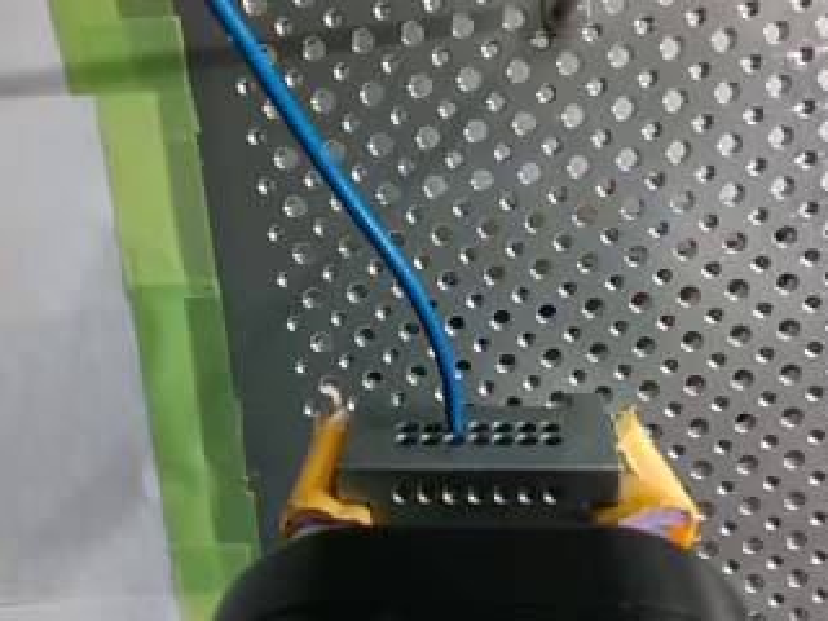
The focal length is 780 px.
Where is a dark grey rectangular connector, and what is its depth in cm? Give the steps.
Location: (529, 469)
Endpoints: (339, 471), (618, 457)
Size in pixels = sqrt((618 - 339)^2 + (471 - 457)^2) = 279 px
Actual size ≈ 4.1 cm
Depth = focal length * actual size / size in pixels = 780 * 4.1 / 279 = 11.5 cm
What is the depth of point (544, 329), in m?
0.34
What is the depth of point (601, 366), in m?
0.34
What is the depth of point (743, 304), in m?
0.33
